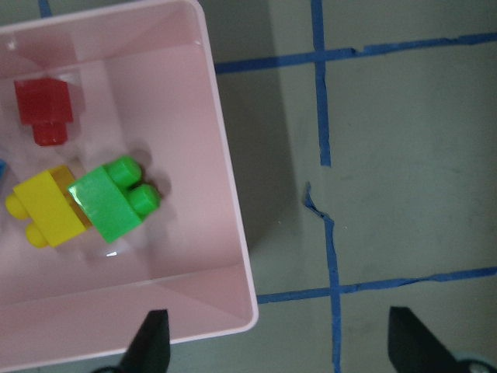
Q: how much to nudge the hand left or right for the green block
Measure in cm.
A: 13.1 to the left
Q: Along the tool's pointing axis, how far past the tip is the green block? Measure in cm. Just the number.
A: 16.3
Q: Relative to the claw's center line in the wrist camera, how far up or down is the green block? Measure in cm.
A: 2.3 up
